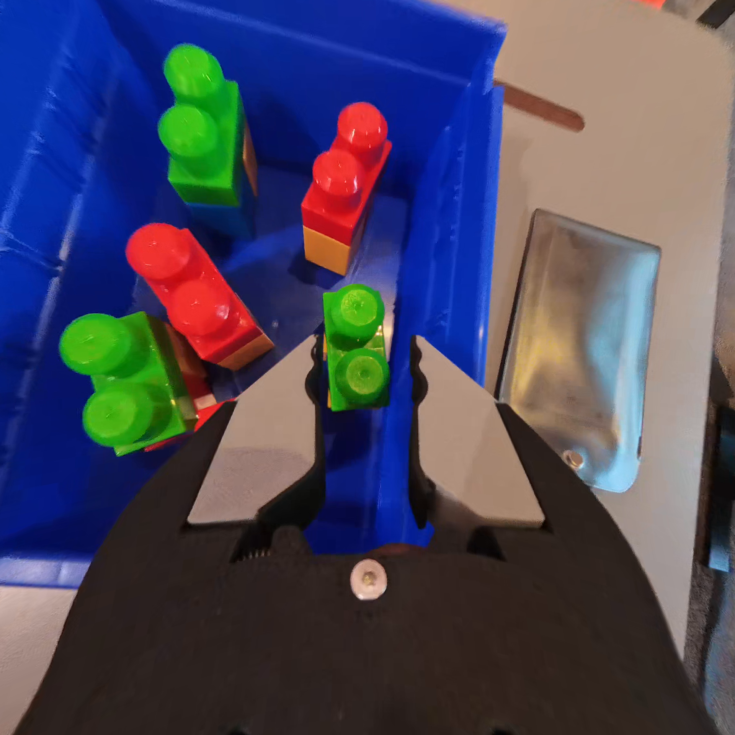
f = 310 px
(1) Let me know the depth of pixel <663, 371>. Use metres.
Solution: 0.258 m
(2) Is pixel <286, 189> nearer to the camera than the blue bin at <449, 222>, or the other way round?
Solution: The blue bin at <449, 222>
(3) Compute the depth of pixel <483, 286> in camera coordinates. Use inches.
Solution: 5.2 in
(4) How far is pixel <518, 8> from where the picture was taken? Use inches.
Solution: 11.2 in
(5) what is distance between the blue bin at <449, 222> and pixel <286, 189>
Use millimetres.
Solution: 133 mm
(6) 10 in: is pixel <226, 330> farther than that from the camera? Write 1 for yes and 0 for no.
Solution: 0
